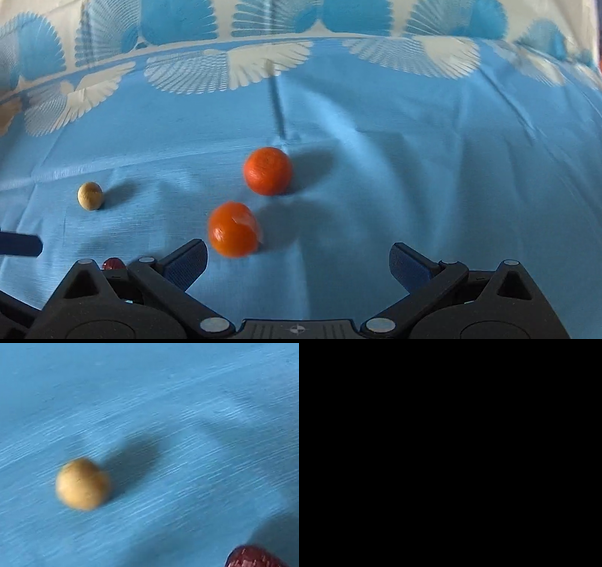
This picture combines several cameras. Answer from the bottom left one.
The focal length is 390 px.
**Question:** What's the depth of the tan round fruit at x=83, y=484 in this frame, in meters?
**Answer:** 0.174 m

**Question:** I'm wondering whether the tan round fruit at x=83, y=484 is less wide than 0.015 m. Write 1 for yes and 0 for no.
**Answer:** 0

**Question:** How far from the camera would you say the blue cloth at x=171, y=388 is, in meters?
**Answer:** 0.223 m

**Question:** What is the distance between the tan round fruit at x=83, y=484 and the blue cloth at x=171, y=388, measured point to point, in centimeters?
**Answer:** 8.6 cm

